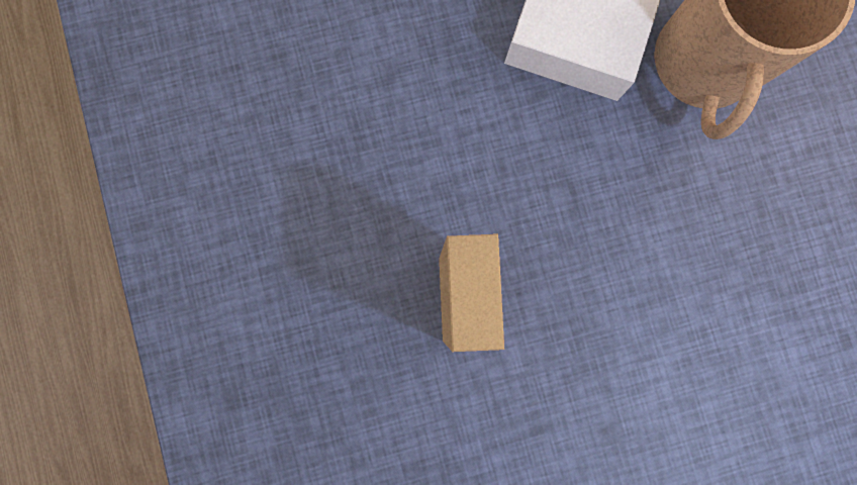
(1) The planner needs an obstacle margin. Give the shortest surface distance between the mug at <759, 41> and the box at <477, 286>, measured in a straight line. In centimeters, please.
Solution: 18.1
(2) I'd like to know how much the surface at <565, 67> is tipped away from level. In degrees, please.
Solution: 90
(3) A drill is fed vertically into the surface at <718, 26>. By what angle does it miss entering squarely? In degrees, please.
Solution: 90
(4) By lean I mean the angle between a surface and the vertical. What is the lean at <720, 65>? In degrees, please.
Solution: 1
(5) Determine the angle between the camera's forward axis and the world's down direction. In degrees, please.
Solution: 6
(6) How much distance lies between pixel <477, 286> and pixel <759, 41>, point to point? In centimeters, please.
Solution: 23.6
